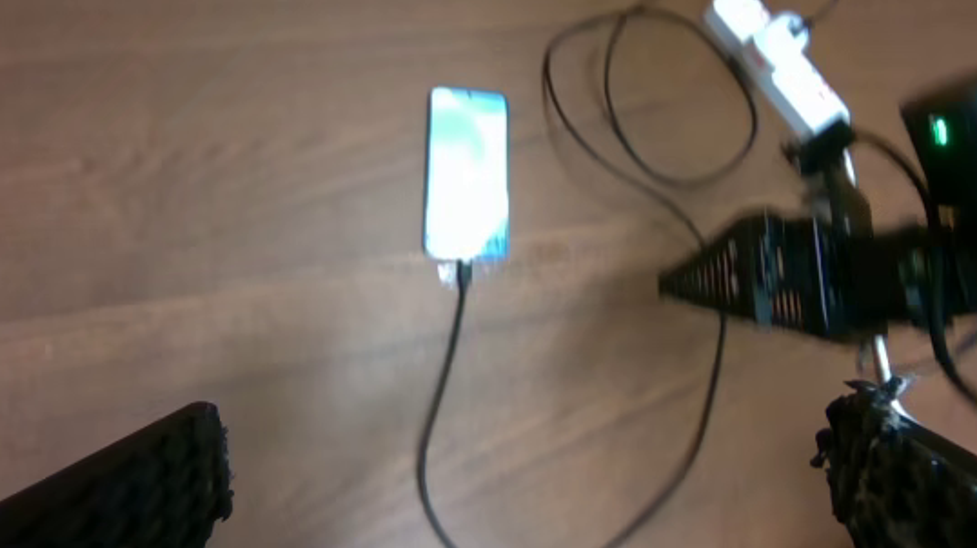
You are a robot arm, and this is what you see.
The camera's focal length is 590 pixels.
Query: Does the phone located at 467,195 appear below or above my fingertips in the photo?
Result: above
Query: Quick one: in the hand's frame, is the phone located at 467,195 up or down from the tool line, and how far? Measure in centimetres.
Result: 13.9 centimetres down
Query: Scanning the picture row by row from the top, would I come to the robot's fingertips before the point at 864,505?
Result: yes
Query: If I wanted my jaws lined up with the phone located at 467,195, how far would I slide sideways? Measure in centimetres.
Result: 4.0 centimetres left
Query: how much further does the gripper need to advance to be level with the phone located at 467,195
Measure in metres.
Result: roughly 0.425 metres
